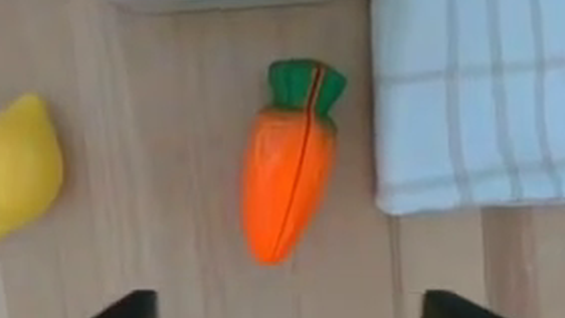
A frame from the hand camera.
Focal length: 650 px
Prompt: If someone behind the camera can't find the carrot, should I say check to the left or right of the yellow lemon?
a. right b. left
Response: a

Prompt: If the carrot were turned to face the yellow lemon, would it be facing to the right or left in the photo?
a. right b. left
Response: b

